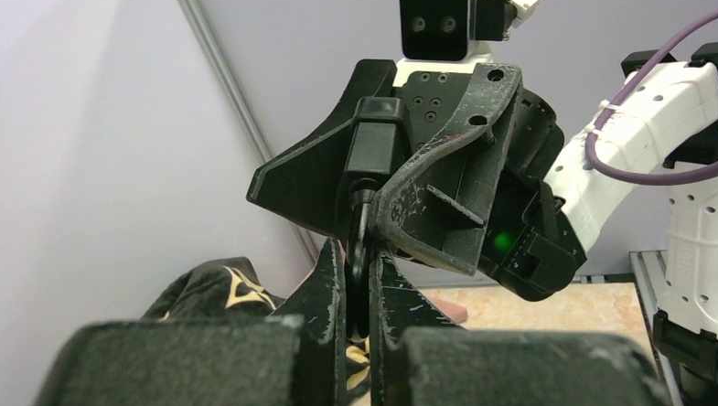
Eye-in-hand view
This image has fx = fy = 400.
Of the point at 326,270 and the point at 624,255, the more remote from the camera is the point at 624,255.
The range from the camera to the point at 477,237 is 16.1 cm.
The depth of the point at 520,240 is 26.6 cm.
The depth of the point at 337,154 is 17.0 cm.
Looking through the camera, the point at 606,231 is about 76.3 cm away.
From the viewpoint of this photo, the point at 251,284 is 68.8 cm away.
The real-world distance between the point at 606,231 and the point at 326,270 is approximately 82.1 cm.
